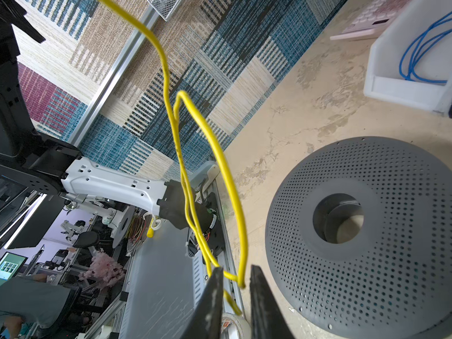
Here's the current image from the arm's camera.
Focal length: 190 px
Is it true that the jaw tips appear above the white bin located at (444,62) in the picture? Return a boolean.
False.
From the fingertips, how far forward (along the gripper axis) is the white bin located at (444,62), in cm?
About 23.6 centimetres, forward only.
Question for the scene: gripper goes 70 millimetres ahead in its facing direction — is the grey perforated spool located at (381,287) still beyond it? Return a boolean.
false
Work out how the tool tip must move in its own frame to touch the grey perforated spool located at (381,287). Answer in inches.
In the end effector's own frame, reaching the grey perforated spool located at (381,287) takes a move of 4.7 inches right, 2.5 inches down and 1.4 inches forward.
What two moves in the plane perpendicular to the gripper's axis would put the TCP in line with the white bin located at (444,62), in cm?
To line the gripper up with the white bin located at (444,62) in its own frame, it should move 29.1 centimetres right and 9.1 centimetres up.
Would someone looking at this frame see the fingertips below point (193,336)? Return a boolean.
False.
